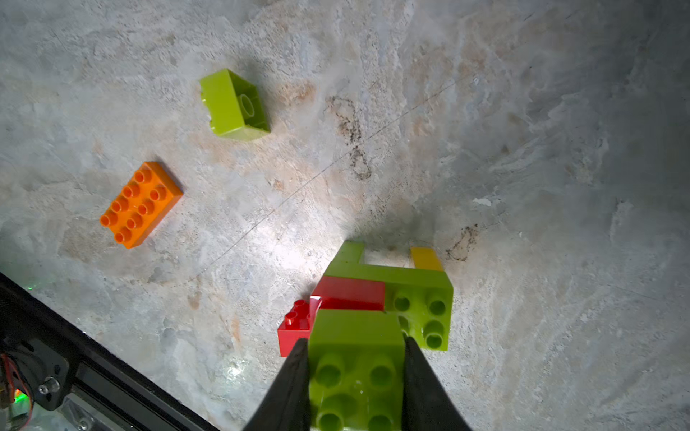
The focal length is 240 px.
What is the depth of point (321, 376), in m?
0.076
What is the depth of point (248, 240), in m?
0.186
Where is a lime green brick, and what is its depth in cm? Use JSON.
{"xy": [231, 101], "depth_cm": 13.9}
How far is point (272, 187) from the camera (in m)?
0.176
